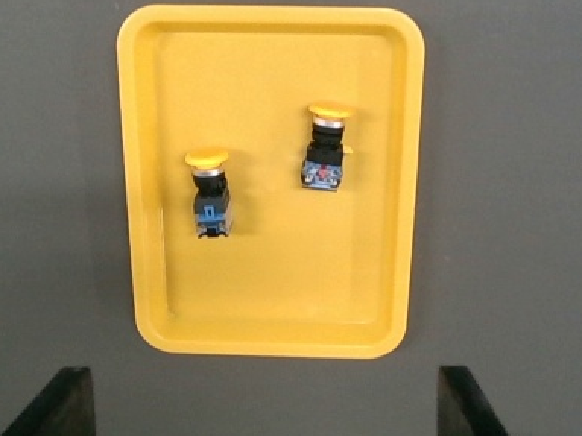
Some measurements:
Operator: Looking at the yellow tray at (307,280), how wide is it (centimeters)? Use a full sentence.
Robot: The estimated width of the yellow tray at (307,280) is 26.4 cm.
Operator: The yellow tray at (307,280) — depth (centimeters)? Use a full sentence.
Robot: The depth of the yellow tray at (307,280) is 58.9 cm.
